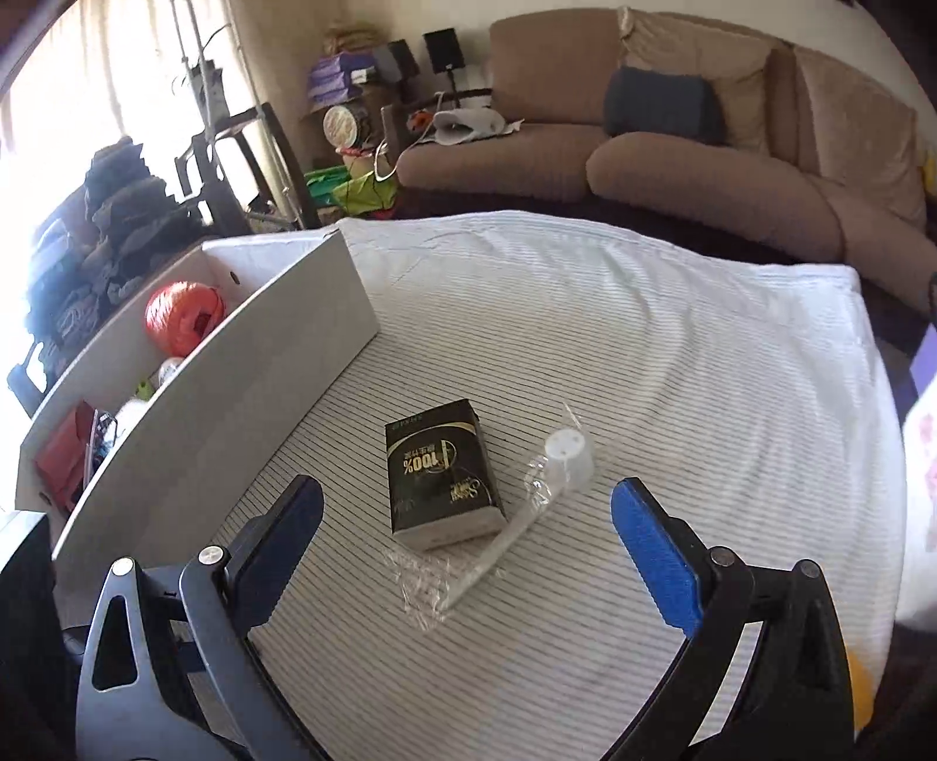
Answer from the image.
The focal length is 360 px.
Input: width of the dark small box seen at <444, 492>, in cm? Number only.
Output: 4.9
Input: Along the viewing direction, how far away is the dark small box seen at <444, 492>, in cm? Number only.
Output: 15.7
